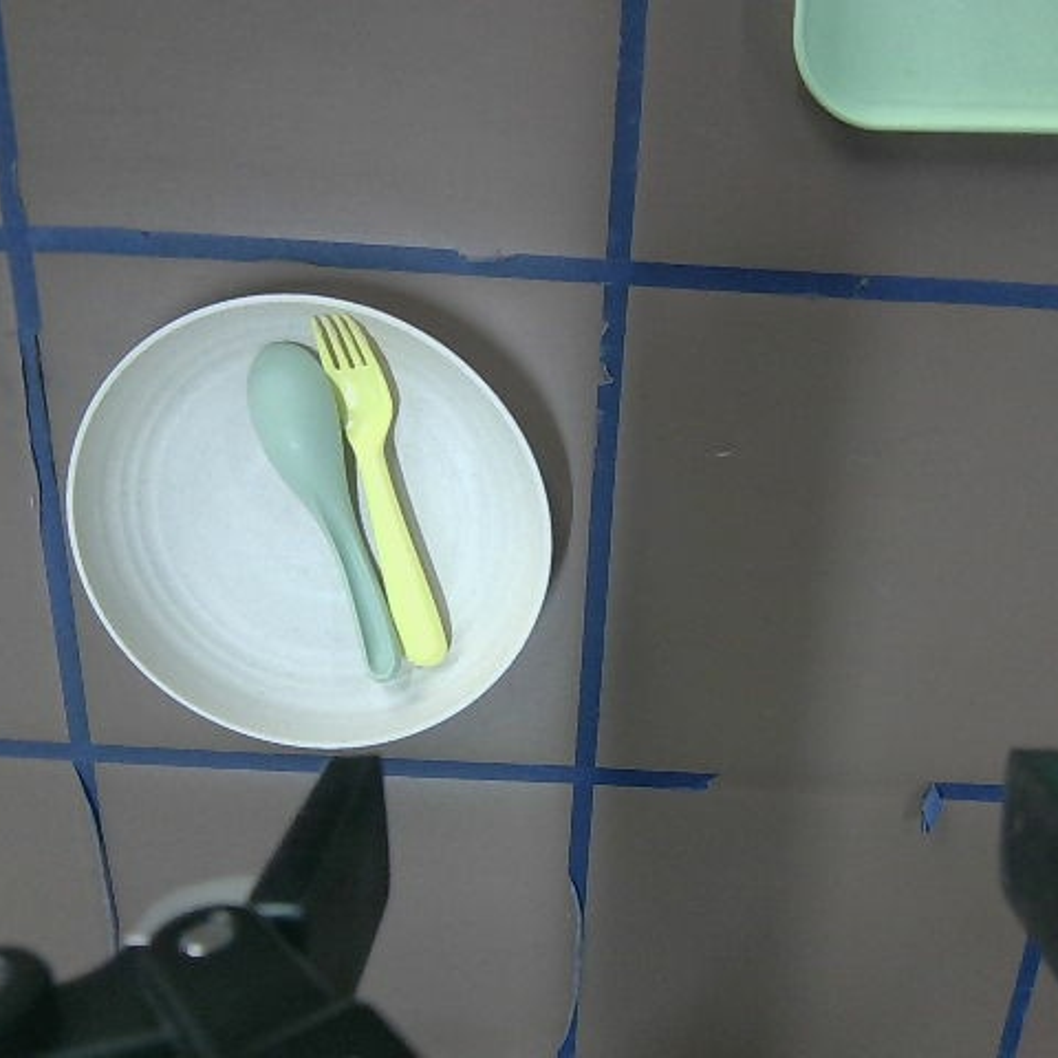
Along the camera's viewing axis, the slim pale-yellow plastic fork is 41.4 centimeters out.
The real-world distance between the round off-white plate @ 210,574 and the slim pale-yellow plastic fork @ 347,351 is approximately 12.1 centimeters.
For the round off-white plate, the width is 19.5 centimeters.
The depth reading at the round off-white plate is 45.1 centimeters.
